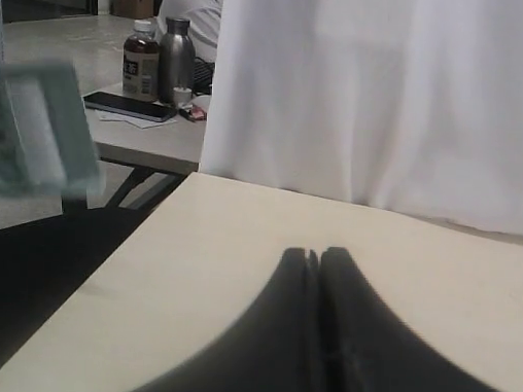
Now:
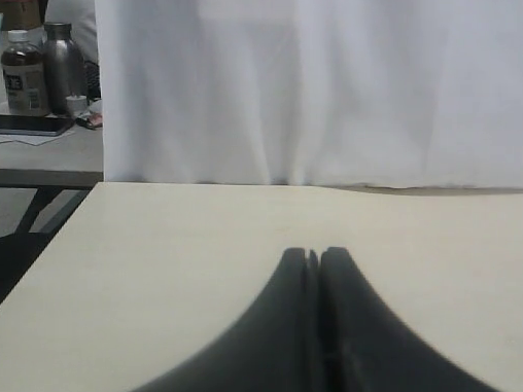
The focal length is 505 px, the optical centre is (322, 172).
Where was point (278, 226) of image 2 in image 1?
[354, 246]
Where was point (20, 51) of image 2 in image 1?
[141, 40]
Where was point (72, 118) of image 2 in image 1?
[176, 108]
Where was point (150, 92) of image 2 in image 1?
[255, 95]
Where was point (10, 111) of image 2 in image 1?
[123, 93]
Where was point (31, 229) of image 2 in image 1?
[120, 204]
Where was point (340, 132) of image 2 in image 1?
[430, 162]
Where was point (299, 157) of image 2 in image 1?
[384, 181]
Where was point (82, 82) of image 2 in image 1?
[190, 76]
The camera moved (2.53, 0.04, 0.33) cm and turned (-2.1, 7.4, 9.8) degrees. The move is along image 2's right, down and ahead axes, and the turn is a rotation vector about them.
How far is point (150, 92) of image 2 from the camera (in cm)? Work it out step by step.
In image 1: (255, 95)
Lens distortion: small
With the camera's turn undone = (255, 95) rotated by (2.1, -7.4, -9.8) degrees = (172, 92)
Disparity in x = 172 - 150 = 22 px
Pixels from centre = 172 - 322 = -150 px
Depth = (focal length * move right - pixels from centre * move ahead) / disparity = (505 * 2.53 - (-150) * 0.33) / 22 = (1277.65 - (-49.5)) / 22 = 1327.15 / 22 = 60.3 cm
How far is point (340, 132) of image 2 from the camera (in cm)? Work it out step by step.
In image 1: (430, 162)
Lens distortion: small
With the camera's turn undone = (430, 162) rotated by (2.1, -7.4, -9.8) degrees = (359, 131)
Disparity in x = 359 - 340 = 19 px
Pixels from centre = 359 - 322 = 37 px
Depth = (focal length * move right - pixels from centre * move ahead) / disparity = (505 * 2.53 - 37 * 0.33) / 19 = (1277.65 - 12.21) / 19 = 1265.44 / 19 = 66.6 cm
